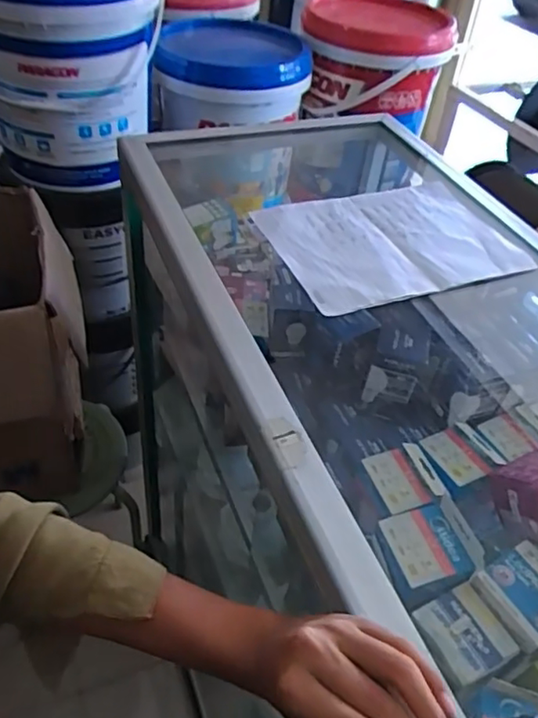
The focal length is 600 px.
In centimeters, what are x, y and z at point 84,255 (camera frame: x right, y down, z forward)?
(-35.9, -20.0, 115.4)

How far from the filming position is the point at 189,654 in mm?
347

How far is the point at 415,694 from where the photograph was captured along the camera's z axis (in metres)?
0.27

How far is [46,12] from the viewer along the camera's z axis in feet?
2.71

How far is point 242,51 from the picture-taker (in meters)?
1.26

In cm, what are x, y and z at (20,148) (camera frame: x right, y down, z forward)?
(-42.8, -36.3, 102.0)

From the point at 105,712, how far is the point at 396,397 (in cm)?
206.3

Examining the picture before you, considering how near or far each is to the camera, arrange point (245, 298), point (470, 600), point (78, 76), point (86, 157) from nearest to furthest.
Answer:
1. point (470, 600)
2. point (245, 298)
3. point (78, 76)
4. point (86, 157)

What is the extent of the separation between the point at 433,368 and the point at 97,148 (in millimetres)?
710

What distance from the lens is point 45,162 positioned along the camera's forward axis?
3.343ft

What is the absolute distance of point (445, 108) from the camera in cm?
173.8

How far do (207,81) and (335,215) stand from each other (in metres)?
0.60

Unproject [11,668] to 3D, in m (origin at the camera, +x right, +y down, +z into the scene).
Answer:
(-0.576, 0.691, 1.342)

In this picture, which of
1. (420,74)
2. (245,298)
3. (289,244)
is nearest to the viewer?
(289,244)

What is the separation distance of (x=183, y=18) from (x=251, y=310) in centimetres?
88.6

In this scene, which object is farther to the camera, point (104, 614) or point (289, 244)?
point (289, 244)

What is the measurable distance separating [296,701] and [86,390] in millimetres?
1258

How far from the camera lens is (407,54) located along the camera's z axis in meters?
1.18

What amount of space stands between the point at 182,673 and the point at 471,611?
199.6 centimetres

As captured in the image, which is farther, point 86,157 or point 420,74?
point 420,74

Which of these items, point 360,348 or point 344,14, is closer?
point 360,348

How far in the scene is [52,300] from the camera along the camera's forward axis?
32.25 inches

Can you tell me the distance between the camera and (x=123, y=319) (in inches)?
50.04
